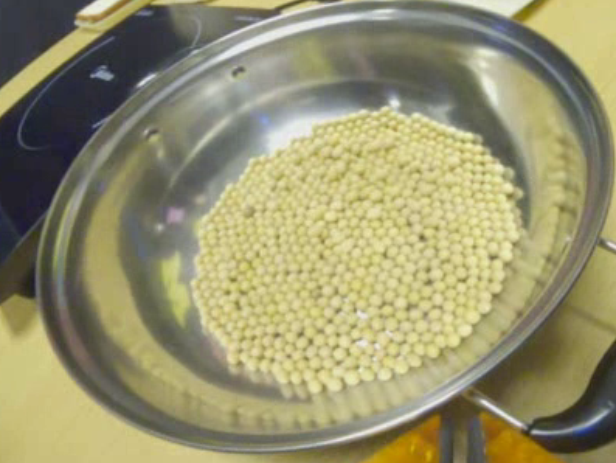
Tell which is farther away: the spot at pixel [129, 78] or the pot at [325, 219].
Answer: the spot at pixel [129, 78]
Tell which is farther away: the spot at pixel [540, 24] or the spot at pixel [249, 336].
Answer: the spot at pixel [540, 24]
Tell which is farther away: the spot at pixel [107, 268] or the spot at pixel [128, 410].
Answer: the spot at pixel [107, 268]
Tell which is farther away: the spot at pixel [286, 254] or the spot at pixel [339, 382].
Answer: the spot at pixel [286, 254]
